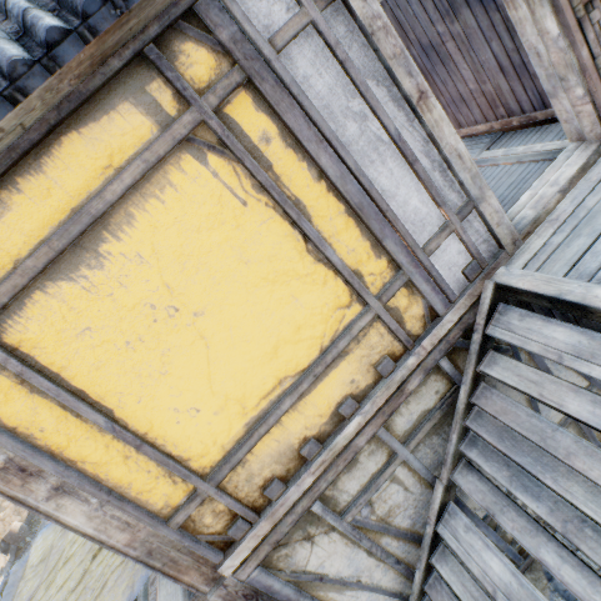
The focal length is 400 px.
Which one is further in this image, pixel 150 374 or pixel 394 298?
pixel 394 298

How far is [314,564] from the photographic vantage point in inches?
134

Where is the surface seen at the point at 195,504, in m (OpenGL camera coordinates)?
(-0.73, -1.43, -2.90)

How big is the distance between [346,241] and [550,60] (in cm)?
236

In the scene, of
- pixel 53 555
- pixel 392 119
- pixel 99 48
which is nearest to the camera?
pixel 99 48

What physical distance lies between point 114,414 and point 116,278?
876mm

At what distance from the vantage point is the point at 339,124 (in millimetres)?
2615

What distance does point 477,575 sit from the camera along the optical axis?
10.1 feet

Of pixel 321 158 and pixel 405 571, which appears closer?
pixel 321 158

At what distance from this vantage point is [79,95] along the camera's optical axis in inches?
82.2

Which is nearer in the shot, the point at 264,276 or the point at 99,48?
the point at 99,48

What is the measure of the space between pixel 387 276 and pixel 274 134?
4.31ft

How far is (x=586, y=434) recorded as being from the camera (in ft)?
13.8

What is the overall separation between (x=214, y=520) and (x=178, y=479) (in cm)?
47

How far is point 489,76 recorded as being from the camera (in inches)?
180

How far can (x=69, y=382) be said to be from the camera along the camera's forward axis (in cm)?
246

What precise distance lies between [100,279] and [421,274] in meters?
2.23

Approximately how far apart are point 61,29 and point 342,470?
3.17m

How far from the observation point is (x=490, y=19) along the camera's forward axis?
4.00 metres

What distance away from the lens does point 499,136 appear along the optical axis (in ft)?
16.4

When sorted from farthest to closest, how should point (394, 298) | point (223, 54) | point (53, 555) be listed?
1. point (53, 555)
2. point (394, 298)
3. point (223, 54)

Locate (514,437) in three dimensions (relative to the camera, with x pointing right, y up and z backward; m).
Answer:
(1.58, -1.01, -2.95)

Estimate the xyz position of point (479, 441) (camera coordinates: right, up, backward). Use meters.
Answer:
(1.47, -1.15, -3.28)
